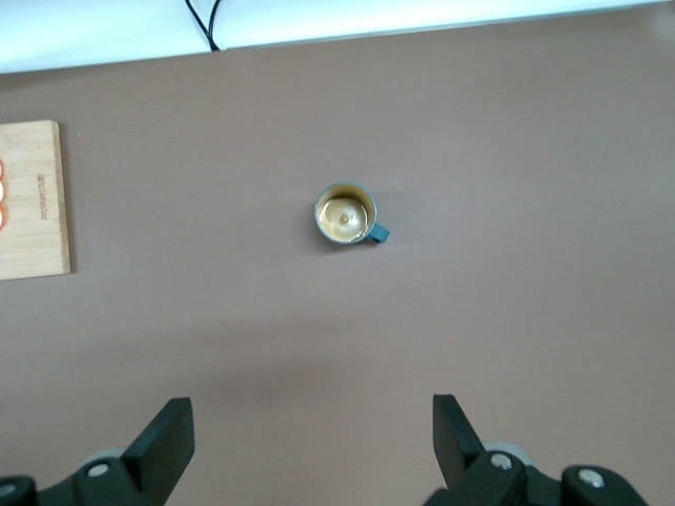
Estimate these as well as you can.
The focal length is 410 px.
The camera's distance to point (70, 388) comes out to 24.8 inches.
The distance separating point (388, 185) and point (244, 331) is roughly 12.5 inches.
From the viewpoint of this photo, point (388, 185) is 25.0 inches away.
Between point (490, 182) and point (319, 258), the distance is 11.5 inches.
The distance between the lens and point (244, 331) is 24.8 inches.
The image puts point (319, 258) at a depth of 24.9 inches.
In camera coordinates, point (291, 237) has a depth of 24.9 inches.
